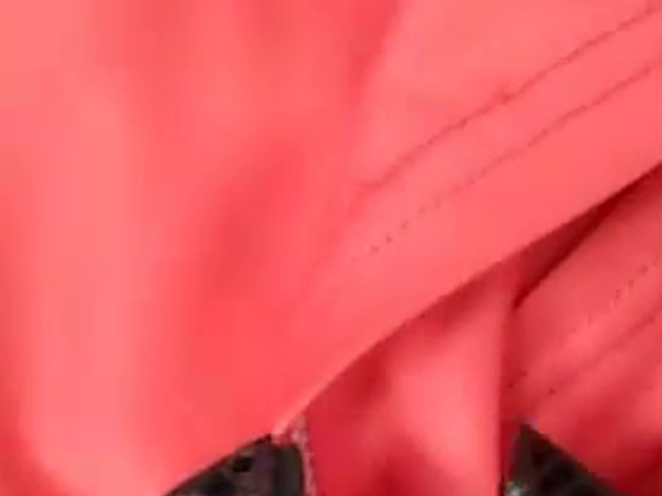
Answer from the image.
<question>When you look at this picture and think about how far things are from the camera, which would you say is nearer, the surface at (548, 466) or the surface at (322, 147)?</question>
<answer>the surface at (548, 466)</answer>
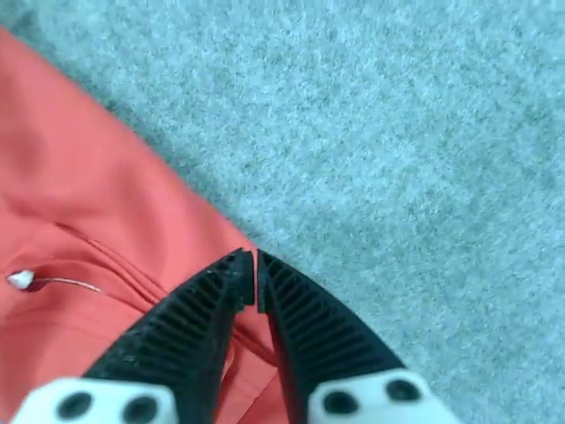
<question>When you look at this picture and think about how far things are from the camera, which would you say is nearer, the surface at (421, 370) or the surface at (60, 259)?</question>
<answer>the surface at (60, 259)</answer>
